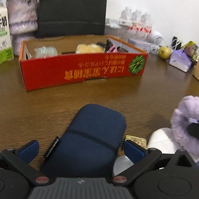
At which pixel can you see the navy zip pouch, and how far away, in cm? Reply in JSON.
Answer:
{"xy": [91, 140], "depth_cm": 12.7}

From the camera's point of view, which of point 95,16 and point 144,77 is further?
point 95,16

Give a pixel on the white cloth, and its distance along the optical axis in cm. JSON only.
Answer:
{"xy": [162, 140], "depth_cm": 17.2}

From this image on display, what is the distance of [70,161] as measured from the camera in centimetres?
11.1

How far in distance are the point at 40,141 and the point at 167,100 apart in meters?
0.283

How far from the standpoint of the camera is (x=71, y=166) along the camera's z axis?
0.113 meters

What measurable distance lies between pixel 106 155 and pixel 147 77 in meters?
0.317

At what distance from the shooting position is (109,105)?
0.246 m

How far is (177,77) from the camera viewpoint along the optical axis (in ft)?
1.438

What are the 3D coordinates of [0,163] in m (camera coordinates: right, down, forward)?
(-0.070, 0.046, 0.068)

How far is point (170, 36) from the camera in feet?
2.339

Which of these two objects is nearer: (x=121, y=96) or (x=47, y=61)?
(x=47, y=61)

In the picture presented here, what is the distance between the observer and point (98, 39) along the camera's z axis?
483 millimetres

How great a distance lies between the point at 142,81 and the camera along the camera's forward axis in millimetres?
352

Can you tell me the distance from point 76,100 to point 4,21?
39.1 cm

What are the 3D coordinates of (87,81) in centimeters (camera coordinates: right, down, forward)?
(-2.7, -4.2, 30.7)

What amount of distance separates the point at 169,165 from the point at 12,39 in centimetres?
56.3

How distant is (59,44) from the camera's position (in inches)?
16.78

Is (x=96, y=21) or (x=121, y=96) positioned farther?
(x=96, y=21)
